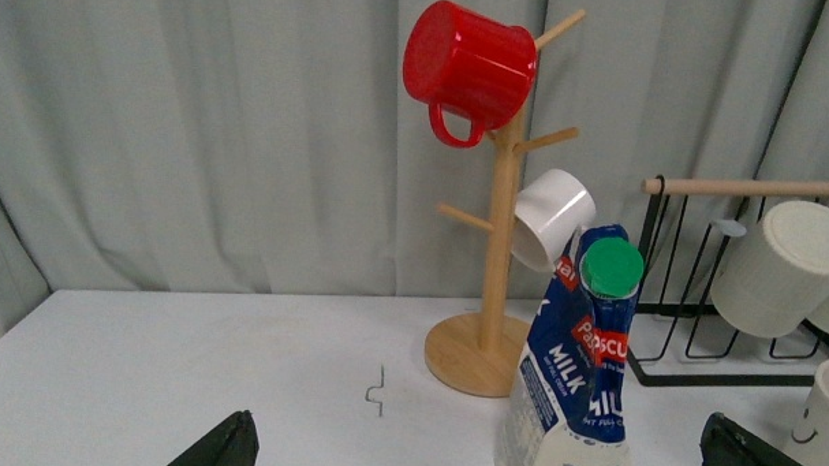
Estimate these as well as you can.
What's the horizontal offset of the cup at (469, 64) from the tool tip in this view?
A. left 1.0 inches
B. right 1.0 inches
B. right 1.0 inches
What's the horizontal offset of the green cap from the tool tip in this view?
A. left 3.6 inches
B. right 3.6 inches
B. right 3.6 inches
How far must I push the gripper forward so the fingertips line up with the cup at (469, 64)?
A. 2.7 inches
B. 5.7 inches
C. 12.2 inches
C. 12.2 inches
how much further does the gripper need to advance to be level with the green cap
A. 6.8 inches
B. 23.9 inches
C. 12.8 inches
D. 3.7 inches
A. 6.8 inches
